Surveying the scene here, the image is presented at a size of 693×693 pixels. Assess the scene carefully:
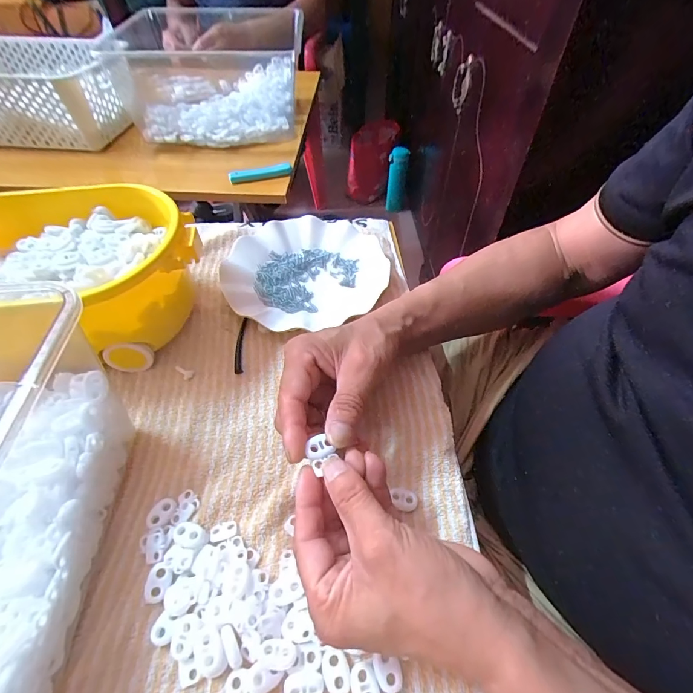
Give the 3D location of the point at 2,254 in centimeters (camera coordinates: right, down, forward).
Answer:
(-34.2, -9.1, 36.8)

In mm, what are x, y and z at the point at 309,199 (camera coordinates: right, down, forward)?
(-159, -628, 1579)

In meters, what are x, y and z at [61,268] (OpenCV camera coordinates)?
(-0.247, -0.068, 0.320)

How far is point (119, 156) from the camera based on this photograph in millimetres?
621

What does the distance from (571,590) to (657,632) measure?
5.3cm

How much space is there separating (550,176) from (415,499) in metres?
0.512

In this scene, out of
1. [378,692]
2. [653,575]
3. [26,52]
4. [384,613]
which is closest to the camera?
[384,613]

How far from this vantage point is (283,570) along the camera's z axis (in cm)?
24.6

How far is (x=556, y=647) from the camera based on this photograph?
0.587ft

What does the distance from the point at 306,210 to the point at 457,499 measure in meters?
1.528

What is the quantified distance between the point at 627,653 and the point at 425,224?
3.417 feet

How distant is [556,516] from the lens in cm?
33.6

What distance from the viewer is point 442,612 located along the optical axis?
0.171 meters

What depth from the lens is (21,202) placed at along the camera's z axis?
0.357 meters

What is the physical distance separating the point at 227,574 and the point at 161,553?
2.04 inches

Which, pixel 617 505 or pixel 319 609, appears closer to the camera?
pixel 319 609

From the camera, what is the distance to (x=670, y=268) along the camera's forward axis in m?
0.230

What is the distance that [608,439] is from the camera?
0.346 m

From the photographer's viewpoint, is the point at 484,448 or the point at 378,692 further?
the point at 484,448

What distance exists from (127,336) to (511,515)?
1.264ft

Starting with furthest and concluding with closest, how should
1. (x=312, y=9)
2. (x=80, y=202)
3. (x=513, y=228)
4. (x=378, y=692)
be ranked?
(x=312, y=9), (x=513, y=228), (x=80, y=202), (x=378, y=692)

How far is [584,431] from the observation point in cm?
35.8

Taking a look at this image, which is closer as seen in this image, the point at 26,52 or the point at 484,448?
the point at 484,448
